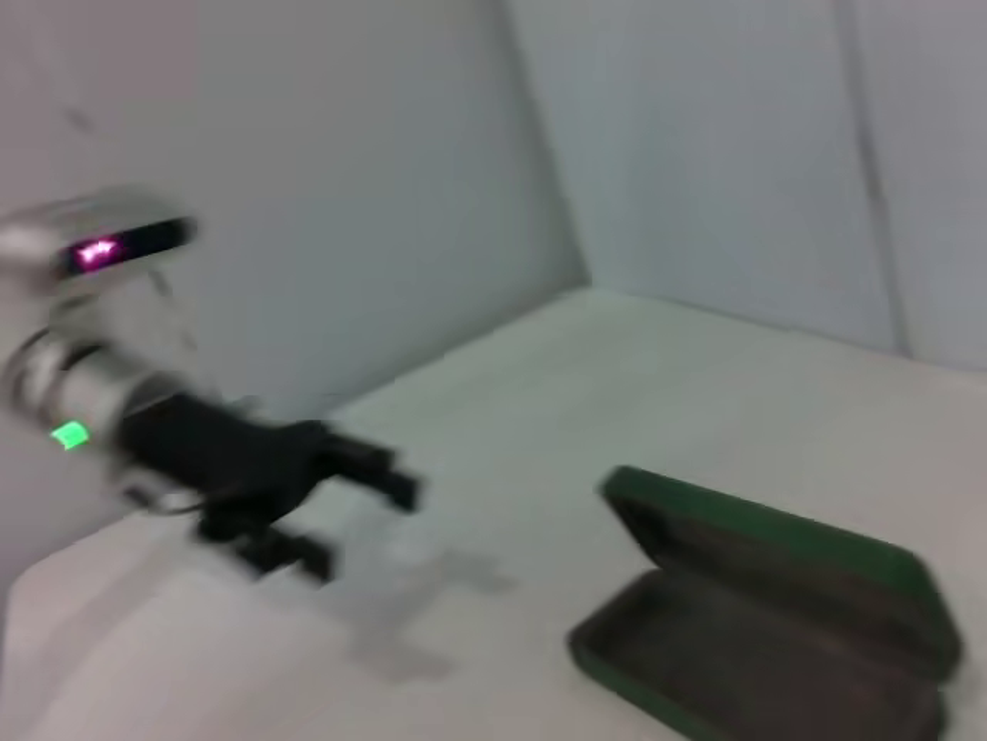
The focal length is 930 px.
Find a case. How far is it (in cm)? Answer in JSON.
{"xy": [779, 625], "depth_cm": 40.9}
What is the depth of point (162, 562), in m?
0.71
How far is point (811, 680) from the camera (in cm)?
37.9
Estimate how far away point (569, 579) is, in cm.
52.4
